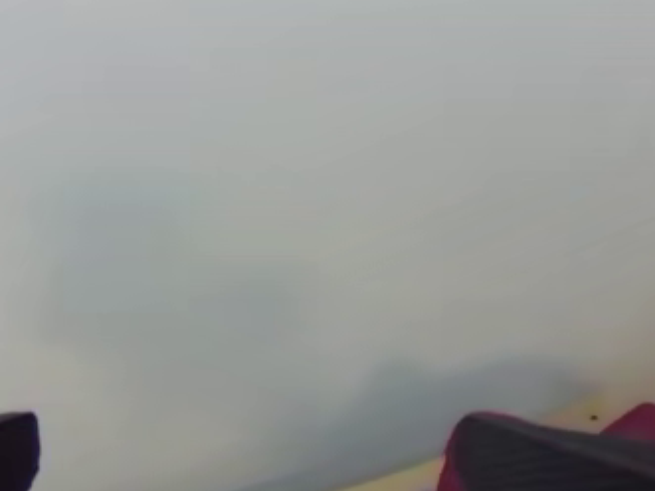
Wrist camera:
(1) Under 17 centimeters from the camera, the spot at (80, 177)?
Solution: no
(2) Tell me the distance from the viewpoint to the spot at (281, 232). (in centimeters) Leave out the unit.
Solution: 46.8
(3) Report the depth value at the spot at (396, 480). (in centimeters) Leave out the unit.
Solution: 51.8
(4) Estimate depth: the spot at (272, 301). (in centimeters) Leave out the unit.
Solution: 49.0
